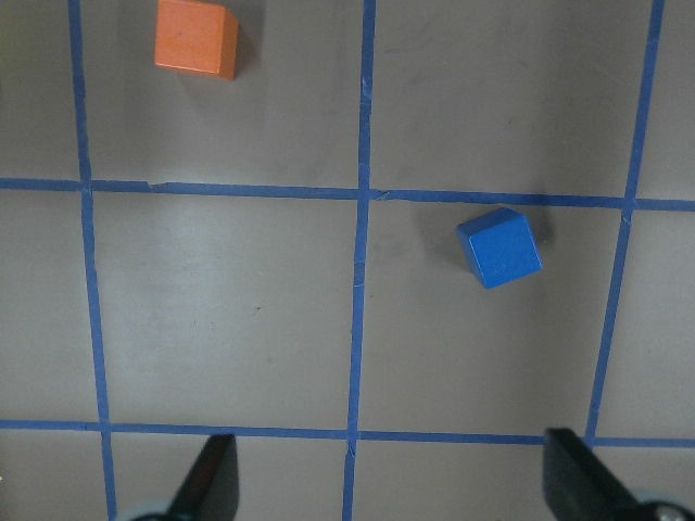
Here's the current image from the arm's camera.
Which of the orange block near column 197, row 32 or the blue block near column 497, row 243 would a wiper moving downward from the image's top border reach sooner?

The orange block

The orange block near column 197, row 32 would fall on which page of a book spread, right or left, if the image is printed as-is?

Left

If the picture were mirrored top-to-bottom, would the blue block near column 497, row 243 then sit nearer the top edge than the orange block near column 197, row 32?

Yes

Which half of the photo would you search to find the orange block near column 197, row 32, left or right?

Left

